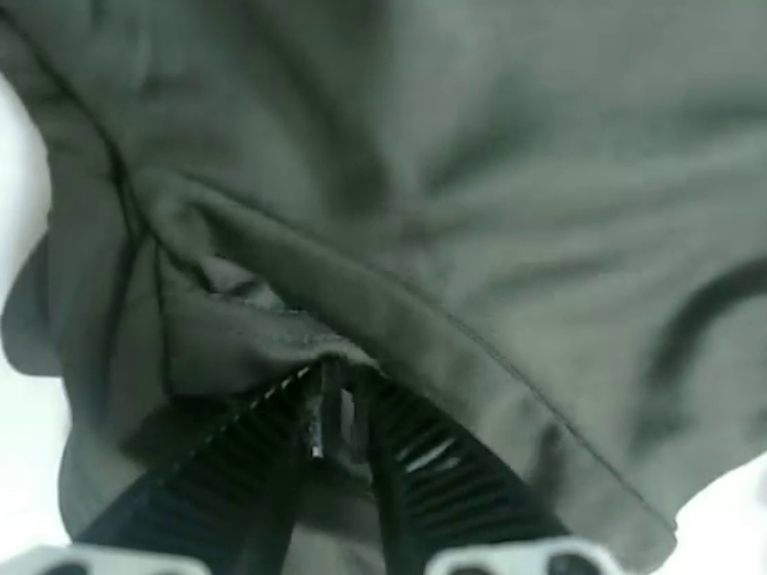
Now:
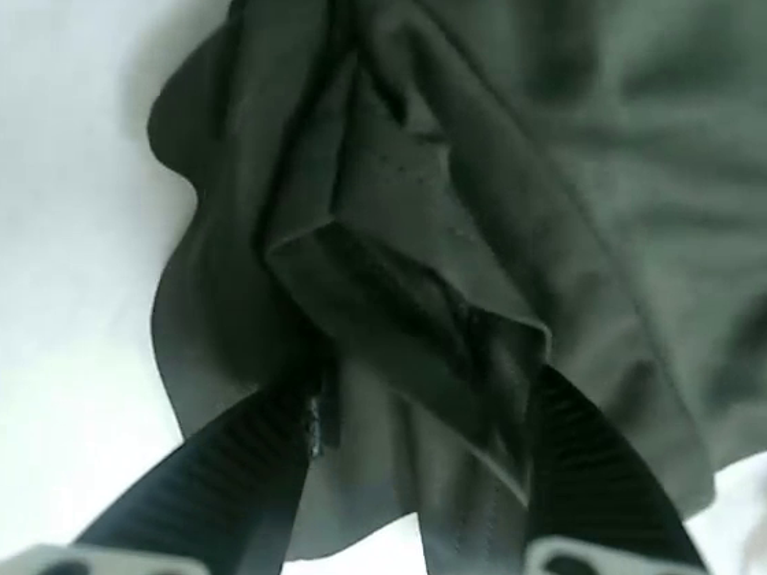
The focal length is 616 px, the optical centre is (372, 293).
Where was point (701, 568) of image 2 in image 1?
on the gripper
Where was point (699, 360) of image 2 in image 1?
[614, 404]
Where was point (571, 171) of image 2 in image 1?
[409, 269]
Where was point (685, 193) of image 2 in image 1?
[537, 252]
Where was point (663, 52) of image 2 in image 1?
[460, 135]
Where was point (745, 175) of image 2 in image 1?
[594, 216]
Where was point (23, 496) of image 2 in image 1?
out of view
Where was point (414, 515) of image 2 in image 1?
out of view
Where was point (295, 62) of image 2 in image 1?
[114, 251]
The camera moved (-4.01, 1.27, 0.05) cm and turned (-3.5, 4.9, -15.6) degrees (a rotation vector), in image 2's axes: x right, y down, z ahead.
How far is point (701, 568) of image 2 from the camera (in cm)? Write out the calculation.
Match in image 1: it moves with the camera, so can't triangulate
Estimated depth ≈ 7.6 cm
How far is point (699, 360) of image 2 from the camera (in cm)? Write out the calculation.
Match in image 1: (614, 404)
Lens distortion: small
Corrected for the turn = (614, 404) rotated by (3.5, -4.9, 15.6) degrees = (521, 415)
Shift in x = 521 - 699 = -178 px
Pixels from centre = 521 - 372 = 149 px
Depth = (focal length × move right - pixels from centre × move ahead) / shift = (616 × (-4.01) - 149 × 0.05) / (-178) = (-2470.16 - 7.45) / (-178) = -2477.61 / (-178) = 13.9 cm
